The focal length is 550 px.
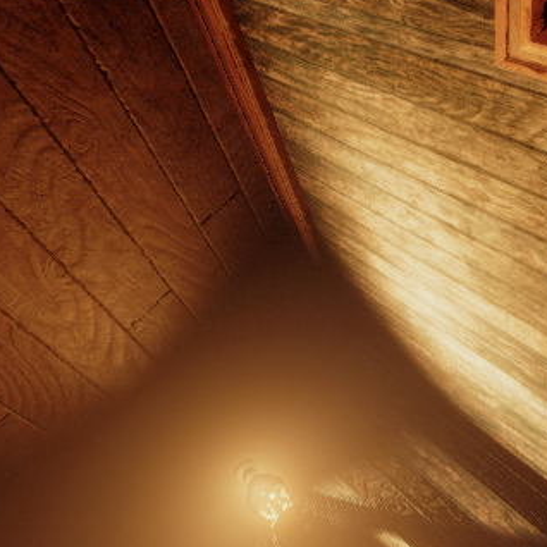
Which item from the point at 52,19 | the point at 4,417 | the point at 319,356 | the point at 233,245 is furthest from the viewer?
the point at 319,356

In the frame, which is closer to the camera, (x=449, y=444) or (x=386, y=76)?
(x=386, y=76)

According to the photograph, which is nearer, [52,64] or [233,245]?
[52,64]

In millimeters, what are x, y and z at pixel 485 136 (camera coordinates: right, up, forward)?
(700, 450, 1703)

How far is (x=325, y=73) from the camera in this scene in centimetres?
219

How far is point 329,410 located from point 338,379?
0.26 meters

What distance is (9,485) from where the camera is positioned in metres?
3.28

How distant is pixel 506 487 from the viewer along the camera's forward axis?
3488 millimetres

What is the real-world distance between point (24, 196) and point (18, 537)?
2150mm

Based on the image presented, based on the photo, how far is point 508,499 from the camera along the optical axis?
3.44 m

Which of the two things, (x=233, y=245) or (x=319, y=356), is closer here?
(x=233, y=245)

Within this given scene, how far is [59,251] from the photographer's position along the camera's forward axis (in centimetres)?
275

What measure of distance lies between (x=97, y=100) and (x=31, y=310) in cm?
105

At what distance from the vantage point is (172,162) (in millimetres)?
2879

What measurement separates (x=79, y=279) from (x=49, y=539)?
1837mm

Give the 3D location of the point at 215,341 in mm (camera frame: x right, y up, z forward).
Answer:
(-353, -440, 3767)

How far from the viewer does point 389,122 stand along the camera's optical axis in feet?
6.83

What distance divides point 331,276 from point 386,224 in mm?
1213

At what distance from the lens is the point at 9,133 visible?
2355mm

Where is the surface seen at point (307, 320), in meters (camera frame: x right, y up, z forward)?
(0.29, -0.36, 4.32)

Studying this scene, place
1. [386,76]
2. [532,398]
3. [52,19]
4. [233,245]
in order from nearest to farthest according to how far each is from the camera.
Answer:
[386,76] < [52,19] < [532,398] < [233,245]

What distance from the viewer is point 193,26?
8.46 ft

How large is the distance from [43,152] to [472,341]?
2251mm
